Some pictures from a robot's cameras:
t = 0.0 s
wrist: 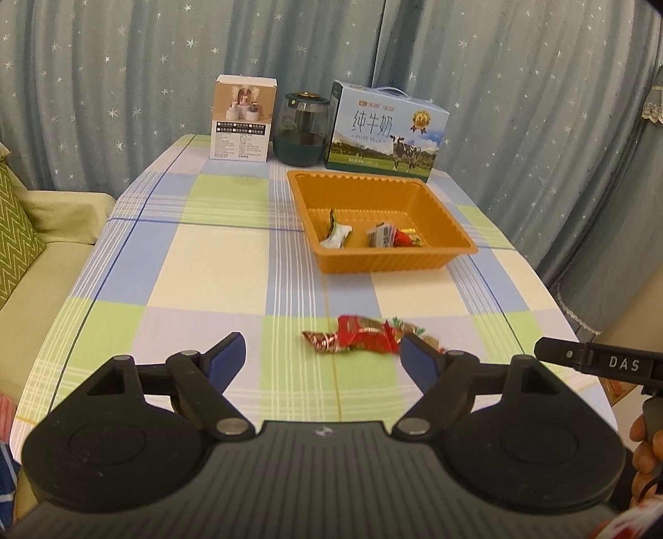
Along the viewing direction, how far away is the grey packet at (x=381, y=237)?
0.469 m

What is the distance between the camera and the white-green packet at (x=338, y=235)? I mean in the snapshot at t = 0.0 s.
0.461 m

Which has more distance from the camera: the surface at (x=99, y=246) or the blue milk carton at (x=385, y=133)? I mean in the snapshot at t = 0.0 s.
the blue milk carton at (x=385, y=133)

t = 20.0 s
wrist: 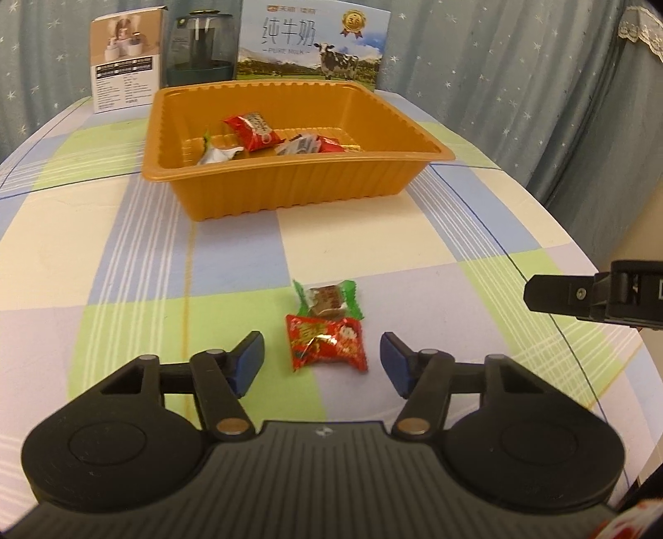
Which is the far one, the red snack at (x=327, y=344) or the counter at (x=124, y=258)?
the counter

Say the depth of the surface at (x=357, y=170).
0.249 m

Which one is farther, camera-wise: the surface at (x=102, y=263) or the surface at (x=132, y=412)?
the surface at (x=102, y=263)

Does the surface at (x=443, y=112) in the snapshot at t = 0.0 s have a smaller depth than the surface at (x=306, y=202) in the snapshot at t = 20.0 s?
no

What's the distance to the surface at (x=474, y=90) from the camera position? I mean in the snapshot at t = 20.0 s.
0.842 m

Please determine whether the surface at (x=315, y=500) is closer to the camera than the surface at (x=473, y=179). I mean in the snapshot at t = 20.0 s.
yes

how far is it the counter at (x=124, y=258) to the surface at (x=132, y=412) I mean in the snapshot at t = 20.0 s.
0.180 m

